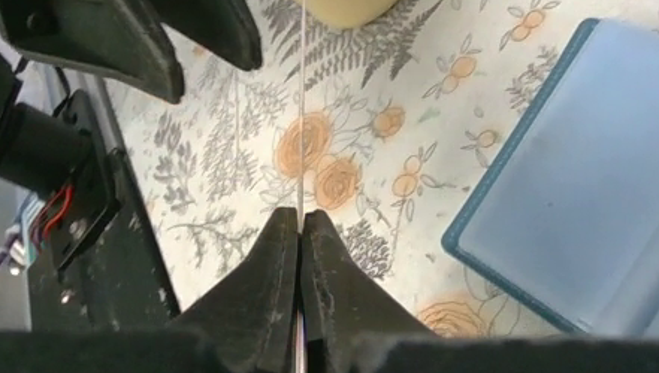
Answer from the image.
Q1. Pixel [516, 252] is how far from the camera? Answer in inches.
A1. About 8.6 inches

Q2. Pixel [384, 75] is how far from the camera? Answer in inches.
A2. About 12.9 inches

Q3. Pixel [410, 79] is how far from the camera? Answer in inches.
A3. About 12.4 inches

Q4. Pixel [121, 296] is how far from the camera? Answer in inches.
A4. About 16.0 inches

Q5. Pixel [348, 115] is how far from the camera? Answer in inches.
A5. About 13.2 inches

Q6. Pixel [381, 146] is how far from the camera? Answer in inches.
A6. About 12.2 inches

